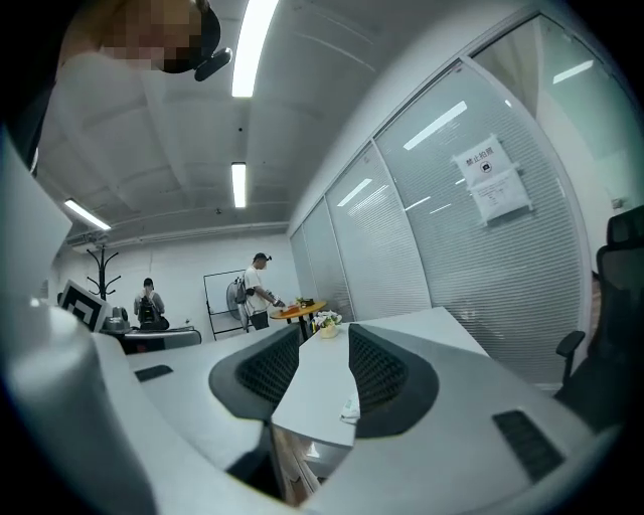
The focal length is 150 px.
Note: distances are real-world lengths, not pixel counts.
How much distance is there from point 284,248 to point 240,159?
2664 mm

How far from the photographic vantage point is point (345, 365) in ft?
2.10

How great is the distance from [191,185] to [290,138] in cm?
271.1

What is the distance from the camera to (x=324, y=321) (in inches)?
42.55

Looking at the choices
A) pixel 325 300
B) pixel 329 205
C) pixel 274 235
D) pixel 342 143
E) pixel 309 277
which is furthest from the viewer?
pixel 274 235

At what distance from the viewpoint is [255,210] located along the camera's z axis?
14.273ft

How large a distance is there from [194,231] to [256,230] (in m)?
1.71

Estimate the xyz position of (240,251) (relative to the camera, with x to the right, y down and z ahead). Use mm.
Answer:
(-2337, -27, 3991)

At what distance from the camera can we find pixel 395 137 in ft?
3.60

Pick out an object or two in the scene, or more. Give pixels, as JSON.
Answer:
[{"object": "pack", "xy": [348, 410]}]

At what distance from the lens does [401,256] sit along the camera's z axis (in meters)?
1.29

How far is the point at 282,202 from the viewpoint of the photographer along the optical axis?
4.13m

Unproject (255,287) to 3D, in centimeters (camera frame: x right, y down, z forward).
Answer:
(-104.4, 52.2, 217.2)

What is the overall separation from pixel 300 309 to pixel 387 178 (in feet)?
7.54

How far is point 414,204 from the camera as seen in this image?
1.11 m

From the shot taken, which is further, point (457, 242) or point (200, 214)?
point (200, 214)

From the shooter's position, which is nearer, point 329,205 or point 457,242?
point 457,242

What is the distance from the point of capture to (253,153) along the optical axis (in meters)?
2.63
